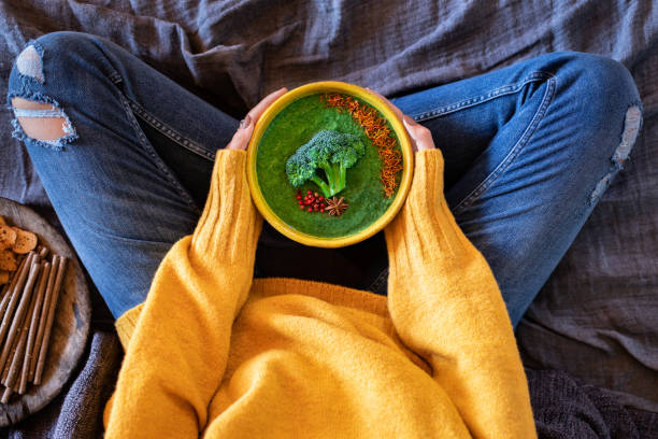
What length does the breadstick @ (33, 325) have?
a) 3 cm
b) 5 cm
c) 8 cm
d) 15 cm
d)
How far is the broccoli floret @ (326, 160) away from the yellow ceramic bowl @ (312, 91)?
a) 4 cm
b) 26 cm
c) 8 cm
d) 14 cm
c)
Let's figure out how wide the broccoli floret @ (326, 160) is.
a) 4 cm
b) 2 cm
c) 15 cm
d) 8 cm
d)
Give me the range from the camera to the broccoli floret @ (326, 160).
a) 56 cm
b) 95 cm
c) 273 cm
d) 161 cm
a)
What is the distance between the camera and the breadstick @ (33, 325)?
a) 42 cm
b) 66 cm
b)
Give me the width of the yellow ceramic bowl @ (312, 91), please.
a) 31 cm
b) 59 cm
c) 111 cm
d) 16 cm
d)
